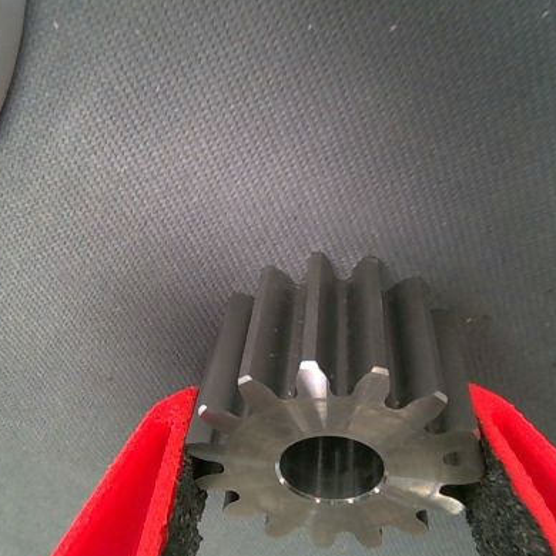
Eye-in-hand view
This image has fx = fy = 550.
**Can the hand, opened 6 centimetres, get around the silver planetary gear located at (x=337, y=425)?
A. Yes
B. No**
A. Yes

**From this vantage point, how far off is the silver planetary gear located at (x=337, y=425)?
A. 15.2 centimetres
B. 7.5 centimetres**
B. 7.5 centimetres

